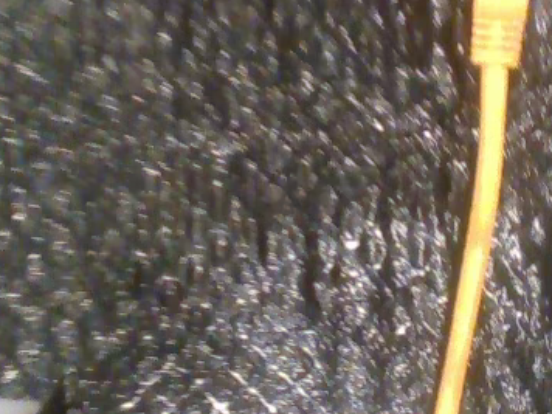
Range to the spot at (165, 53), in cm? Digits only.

22.7

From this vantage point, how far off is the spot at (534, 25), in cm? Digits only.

22.5

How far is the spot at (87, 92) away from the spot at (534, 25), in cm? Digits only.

10.9

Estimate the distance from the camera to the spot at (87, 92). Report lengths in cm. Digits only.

22.9

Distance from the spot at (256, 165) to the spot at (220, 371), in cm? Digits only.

5.5

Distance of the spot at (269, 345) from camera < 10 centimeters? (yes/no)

No.

